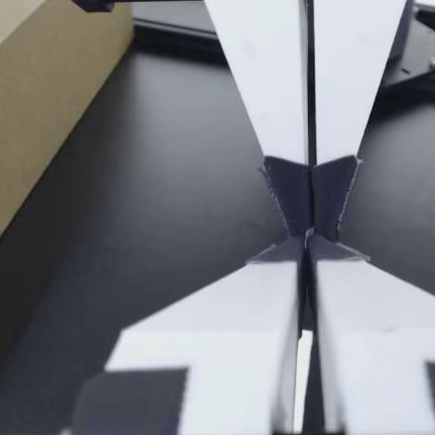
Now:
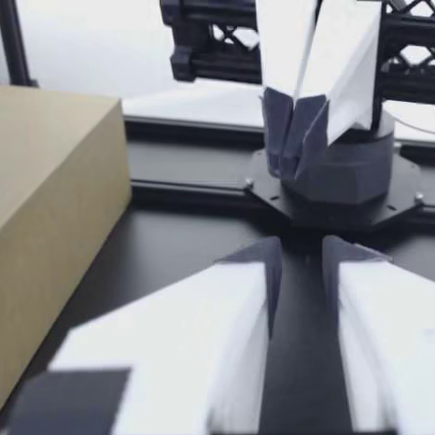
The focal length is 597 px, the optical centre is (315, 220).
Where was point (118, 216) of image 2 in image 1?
[119, 55]
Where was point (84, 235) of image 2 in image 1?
[86, 69]
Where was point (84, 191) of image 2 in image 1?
[87, 21]
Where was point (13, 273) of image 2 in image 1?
[16, 95]
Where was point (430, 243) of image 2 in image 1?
out of view
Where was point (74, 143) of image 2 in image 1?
out of view
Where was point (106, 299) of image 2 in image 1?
[109, 137]
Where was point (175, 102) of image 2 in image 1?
out of view
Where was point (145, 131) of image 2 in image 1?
out of view
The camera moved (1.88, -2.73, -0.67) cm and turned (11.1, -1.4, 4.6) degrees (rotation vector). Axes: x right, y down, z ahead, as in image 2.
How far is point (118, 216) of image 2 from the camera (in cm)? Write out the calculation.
In image 1: (119, 55)
Lens distortion: small
Corrected for the turn = (119, 55) rotated by (-11.1, 1.4, -4.6) degrees = (133, 190)
Parallax in y = 190 - 216 = -26 px
Pixels from centre = 190 - 220 = -30 px
Depth = (focal length * move down - pixels from centre * move ahead) / parallax = (597 * (-2.73) - (-30) * (-0.67)) / (-26) = (-1629.81 - 20.1) / (-26) = -1649.91 / (-26) = 63.5 cm
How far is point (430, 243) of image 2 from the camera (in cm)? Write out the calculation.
In image 1: out of view, so can't triangulate
Depth ~ 62.7 cm
